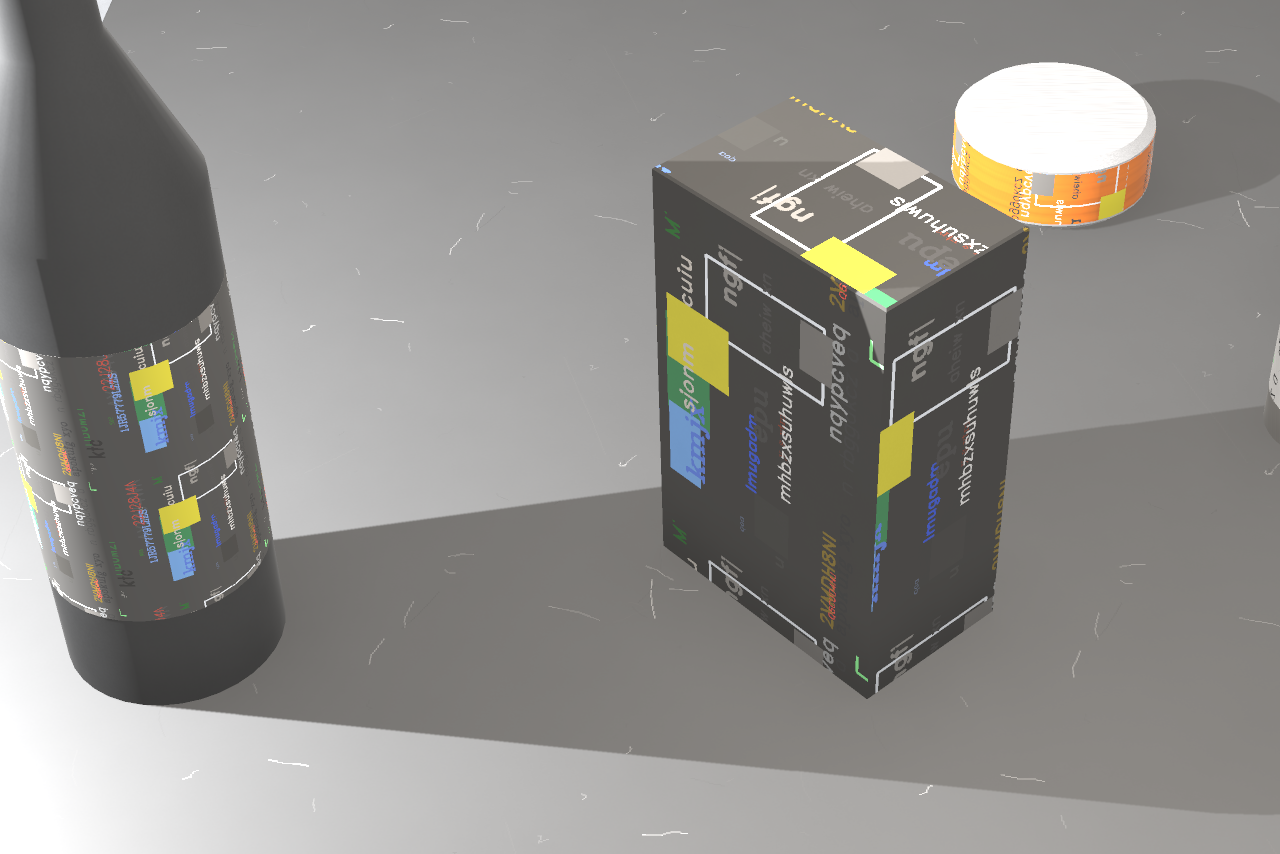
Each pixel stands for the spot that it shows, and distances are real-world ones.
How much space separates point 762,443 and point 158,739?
0.736 ft

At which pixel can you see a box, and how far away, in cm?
(835, 386), 70.9 cm

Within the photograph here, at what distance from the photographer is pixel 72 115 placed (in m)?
0.655

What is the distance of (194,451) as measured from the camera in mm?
726

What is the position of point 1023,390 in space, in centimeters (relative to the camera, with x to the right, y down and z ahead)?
(14.9, -1.4, 90.0)

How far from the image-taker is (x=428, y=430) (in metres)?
0.892

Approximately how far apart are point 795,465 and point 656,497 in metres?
0.122

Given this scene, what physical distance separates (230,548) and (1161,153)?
1.570 feet

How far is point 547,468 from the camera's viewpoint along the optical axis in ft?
2.865

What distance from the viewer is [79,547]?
74.2 centimetres

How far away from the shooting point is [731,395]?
0.757m

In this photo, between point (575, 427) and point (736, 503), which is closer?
point (736, 503)

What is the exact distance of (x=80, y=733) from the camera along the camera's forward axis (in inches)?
30.56

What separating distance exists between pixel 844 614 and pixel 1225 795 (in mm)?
134

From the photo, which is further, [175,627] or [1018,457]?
[1018,457]

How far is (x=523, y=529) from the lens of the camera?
0.847 meters

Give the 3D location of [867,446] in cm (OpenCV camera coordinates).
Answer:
(7.0, 0.6, 71.0)

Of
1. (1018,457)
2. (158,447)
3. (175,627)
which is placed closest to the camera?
(158,447)
